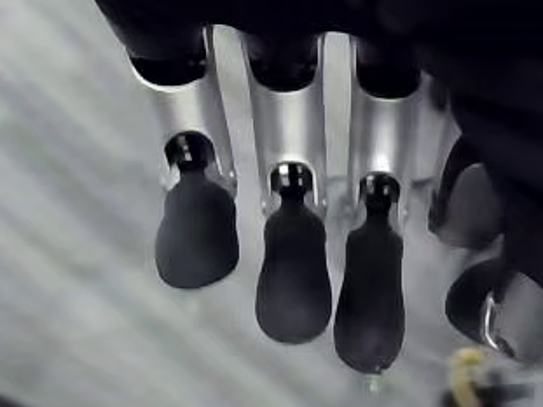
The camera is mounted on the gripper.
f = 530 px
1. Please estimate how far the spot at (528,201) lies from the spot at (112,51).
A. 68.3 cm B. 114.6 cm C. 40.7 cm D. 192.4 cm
A
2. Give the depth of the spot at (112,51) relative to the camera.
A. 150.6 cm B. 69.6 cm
B
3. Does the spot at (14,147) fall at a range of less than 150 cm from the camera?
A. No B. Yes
B
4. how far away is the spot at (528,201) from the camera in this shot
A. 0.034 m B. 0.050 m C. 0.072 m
C
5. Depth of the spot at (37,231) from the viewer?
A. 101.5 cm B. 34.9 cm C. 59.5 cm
C
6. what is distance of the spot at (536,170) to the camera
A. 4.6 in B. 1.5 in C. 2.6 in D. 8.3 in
C
